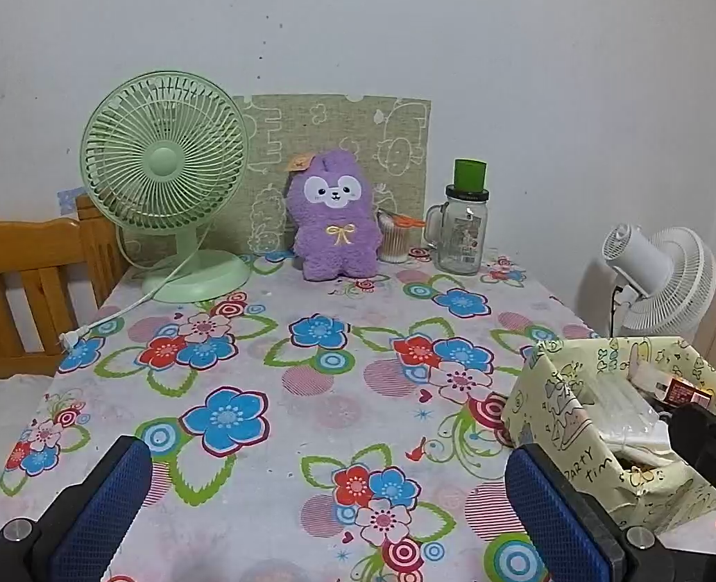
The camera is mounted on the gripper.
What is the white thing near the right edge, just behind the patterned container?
It is a white electric fan turned to the side.

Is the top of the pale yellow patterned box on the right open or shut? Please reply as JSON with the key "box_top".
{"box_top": "open"}

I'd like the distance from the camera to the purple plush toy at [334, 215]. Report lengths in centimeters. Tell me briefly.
Estimated at 65.1 centimeters.

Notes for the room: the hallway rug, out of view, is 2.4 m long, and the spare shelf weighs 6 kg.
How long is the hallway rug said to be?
The hallway rug is said to be 2.4 m long.

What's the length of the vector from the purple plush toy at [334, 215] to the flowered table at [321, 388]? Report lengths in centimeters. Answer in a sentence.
That's roughly 31.3 centimeters.

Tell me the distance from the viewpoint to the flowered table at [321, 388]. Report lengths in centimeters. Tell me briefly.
Roughly 42.5 centimeters from the viewpoint.

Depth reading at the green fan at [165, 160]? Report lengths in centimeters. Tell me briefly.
About 45.3 centimeters from the camera.

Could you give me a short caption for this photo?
A purple plush toy sits between a green fan and a glass jar on a table with a flowery cover.

